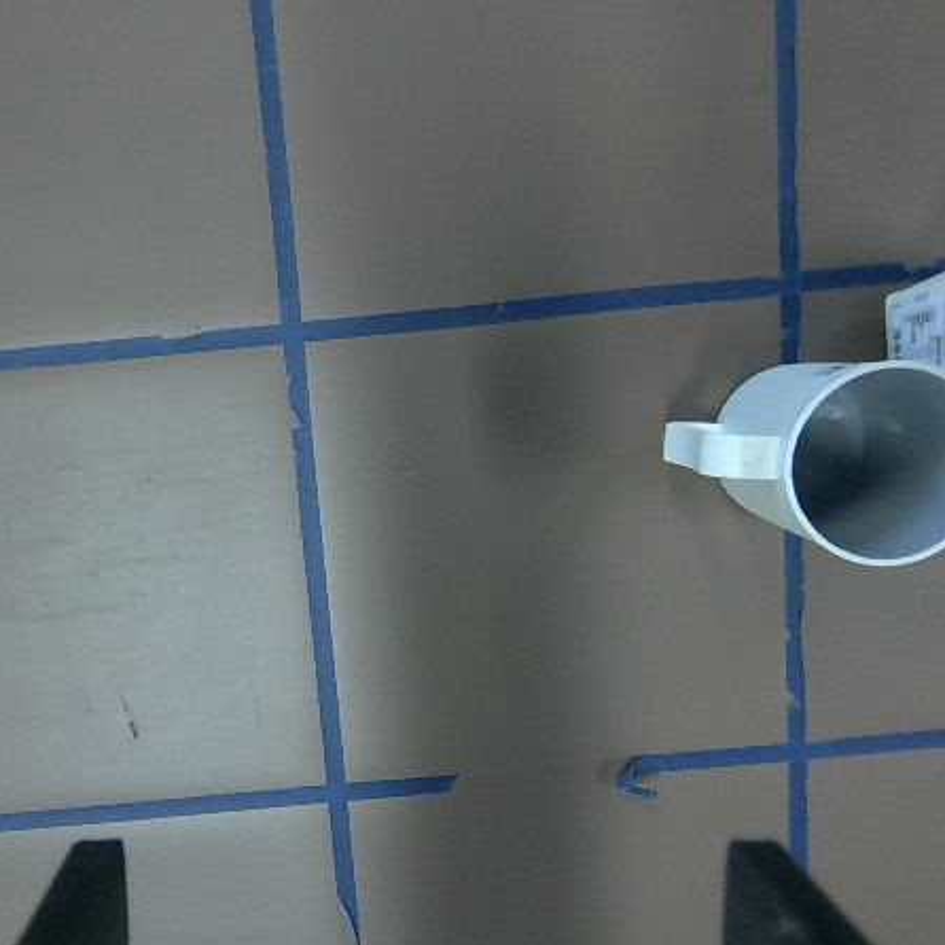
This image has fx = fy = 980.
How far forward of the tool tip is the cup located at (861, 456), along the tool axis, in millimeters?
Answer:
I'd say 327 millimeters.
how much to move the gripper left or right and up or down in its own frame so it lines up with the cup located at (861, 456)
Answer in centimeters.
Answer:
Move 23.7 centimeters right and 4.8 centimeters up.
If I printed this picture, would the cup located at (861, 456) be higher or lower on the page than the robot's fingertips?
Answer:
In the picture, the cup located at (861, 456) appears higher than the robot's fingertips.
